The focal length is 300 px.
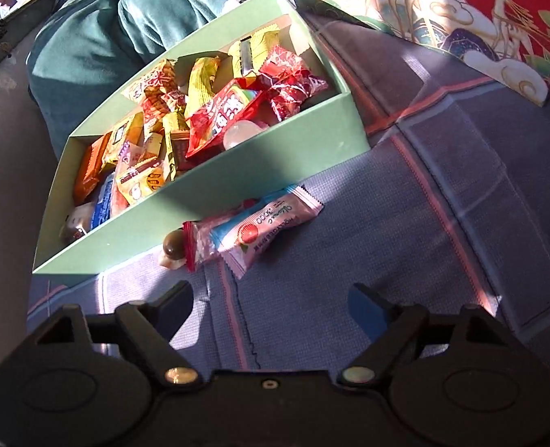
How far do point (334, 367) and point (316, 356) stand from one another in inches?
0.51

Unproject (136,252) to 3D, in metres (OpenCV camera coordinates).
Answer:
(-0.131, 0.028, 0.264)

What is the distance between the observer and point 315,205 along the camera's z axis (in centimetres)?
20.2

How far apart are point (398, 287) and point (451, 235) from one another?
0.044 meters

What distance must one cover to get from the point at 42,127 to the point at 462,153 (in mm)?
1563

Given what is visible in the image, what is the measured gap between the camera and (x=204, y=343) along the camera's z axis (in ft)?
0.665

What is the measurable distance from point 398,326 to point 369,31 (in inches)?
11.45

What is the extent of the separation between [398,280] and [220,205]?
136 mm

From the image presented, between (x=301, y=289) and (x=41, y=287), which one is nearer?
(x=301, y=289)

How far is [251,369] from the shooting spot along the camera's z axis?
181 millimetres

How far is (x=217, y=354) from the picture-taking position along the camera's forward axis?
0.639ft

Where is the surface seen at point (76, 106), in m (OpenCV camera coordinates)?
(-0.428, -0.249, 0.510)

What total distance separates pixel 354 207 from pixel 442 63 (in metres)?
0.157

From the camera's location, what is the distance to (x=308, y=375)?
0.058m

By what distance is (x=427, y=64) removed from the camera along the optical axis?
208 millimetres

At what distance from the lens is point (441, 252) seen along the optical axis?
0.156 metres

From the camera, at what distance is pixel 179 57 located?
329 mm

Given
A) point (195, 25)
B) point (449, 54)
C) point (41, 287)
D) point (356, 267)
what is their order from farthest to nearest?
1. point (195, 25)
2. point (41, 287)
3. point (449, 54)
4. point (356, 267)

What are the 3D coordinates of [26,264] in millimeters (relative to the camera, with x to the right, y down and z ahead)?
(-901, 159, 816)

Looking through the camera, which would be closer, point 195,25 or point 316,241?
point 316,241

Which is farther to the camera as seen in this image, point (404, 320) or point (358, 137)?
point (358, 137)

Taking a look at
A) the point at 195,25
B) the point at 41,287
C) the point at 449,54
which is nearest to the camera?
the point at 449,54

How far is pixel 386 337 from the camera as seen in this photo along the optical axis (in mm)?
71
